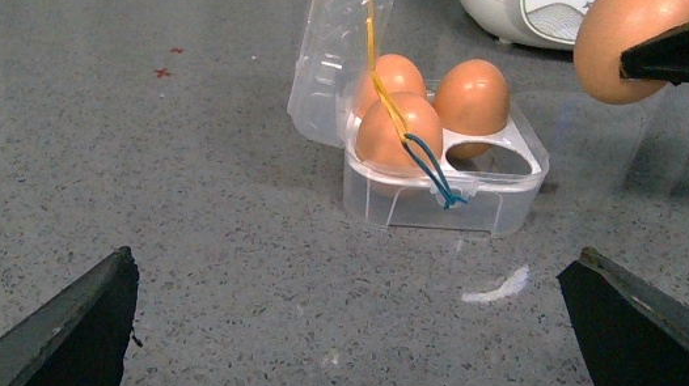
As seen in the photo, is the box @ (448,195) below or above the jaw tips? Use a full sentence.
In the photo, the box @ (448,195) is above the jaw tips.

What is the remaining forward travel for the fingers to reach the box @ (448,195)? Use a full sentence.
In the pointing direction, the distance still to close between the jaws and the box @ (448,195) is 0.120 m.

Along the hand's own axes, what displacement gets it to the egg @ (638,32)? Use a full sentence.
The hand-frame displacement from the fingertips to the egg @ (638,32) is 0.133 m right, 0.006 m up and 0.138 m forward.

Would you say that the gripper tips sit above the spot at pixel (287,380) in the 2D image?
Yes.

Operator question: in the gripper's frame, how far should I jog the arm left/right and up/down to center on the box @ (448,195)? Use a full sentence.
The sideways and vertical offset from the gripper's axis to the box @ (448,195) is 0.057 m right and 0.065 m down.

